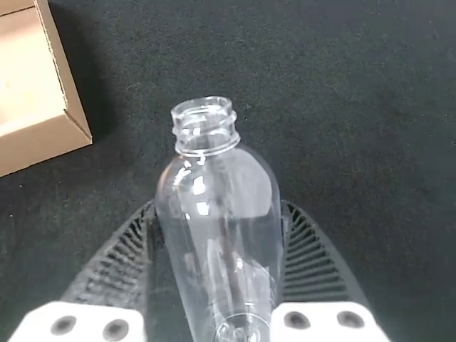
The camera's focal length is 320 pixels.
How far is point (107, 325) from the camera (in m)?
0.077
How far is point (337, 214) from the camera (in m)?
0.236
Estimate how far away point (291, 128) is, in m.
0.255
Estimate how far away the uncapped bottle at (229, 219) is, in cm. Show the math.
Real size ~ 4.8 cm
Edges: (158, 221), (280, 218)
Apparent size = sqrt((280 - 158)**2 + (221 - 218)**2) = 122 px
Distance from the camera = focal length * real size / apparent size = 320 * 4.8 / 122 = 12.6 cm
